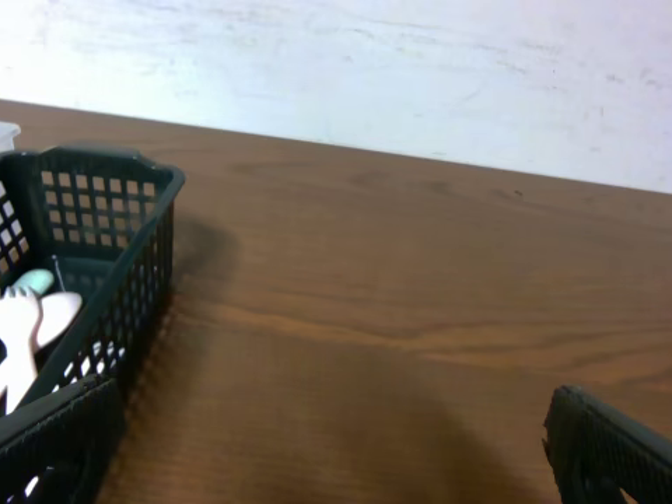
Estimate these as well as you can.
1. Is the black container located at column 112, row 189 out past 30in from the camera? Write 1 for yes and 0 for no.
0
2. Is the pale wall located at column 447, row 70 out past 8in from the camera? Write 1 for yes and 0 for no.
1
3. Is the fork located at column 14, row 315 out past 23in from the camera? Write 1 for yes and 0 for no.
0
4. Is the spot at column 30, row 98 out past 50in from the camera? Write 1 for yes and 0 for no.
0
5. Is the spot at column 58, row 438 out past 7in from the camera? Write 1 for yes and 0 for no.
0
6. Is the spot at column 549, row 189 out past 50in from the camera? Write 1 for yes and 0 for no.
0
